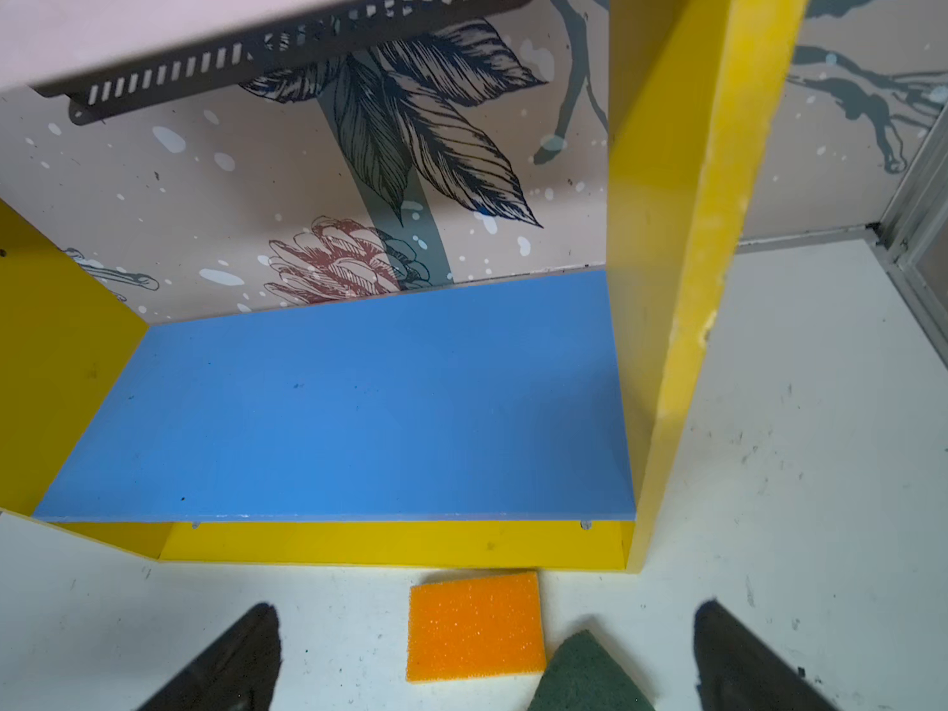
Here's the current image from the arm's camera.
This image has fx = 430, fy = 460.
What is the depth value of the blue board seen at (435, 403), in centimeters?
33.7
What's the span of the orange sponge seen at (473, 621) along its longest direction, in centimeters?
11.2
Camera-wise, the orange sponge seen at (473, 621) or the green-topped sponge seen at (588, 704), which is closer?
green-topped sponge
